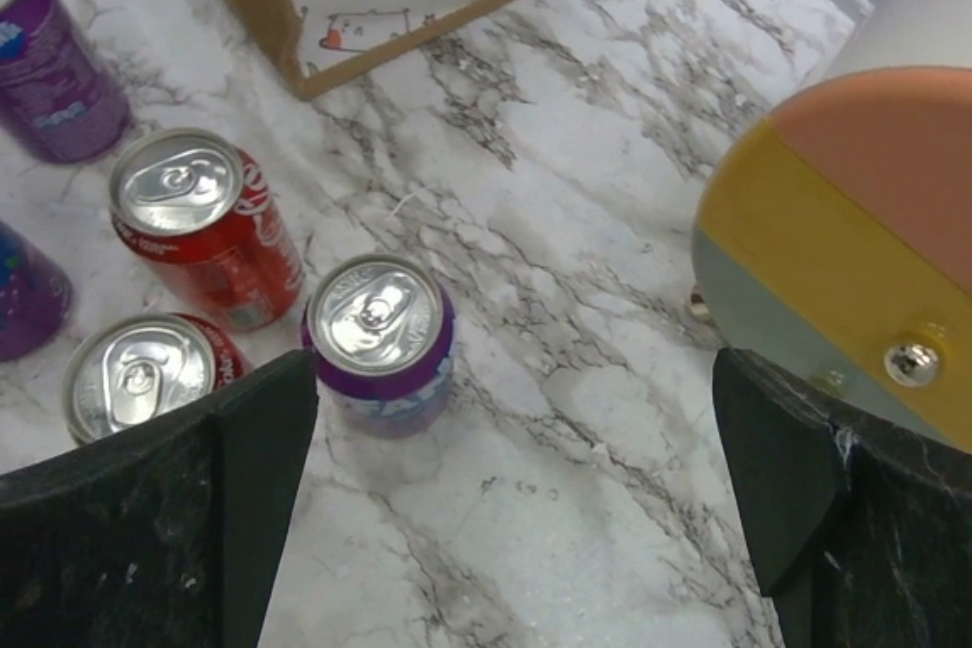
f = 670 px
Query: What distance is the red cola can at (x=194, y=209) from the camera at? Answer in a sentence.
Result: Its depth is about 0.280 metres.
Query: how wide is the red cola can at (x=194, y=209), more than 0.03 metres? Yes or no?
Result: Yes.
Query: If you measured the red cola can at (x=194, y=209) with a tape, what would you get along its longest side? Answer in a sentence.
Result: It's 0.115 metres long.
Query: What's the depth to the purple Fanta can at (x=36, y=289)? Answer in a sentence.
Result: Its depth is about 0.336 metres.
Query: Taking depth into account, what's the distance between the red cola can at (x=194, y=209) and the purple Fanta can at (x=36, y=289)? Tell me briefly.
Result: Just about 0.129 metres.
